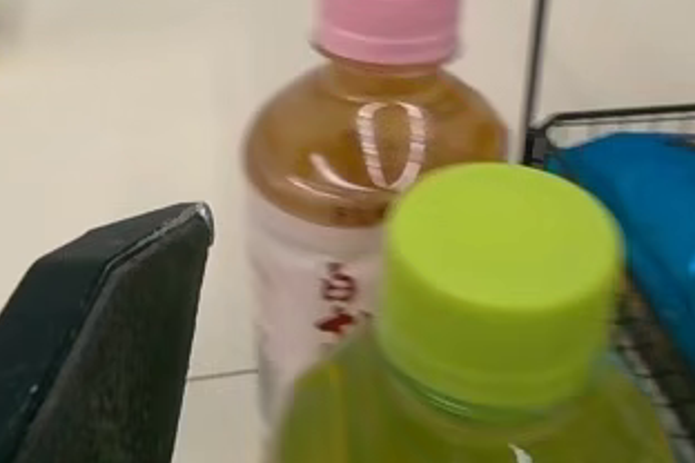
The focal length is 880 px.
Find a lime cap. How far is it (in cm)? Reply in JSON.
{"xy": [504, 257], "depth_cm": 10.5}
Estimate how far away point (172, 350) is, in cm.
8.7
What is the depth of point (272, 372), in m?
0.211
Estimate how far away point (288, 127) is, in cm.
18.7
